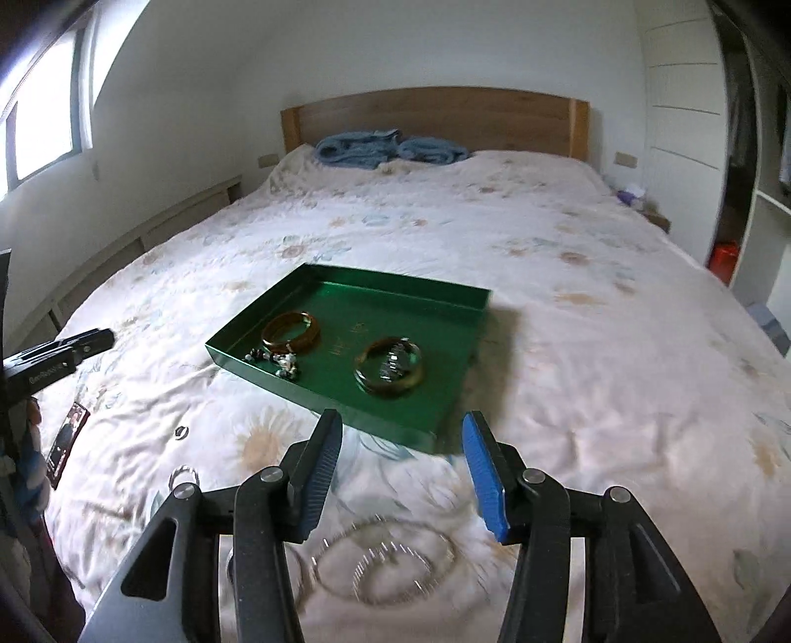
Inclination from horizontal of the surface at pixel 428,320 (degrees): 2
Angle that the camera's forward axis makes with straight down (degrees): 54
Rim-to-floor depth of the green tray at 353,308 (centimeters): 2.7
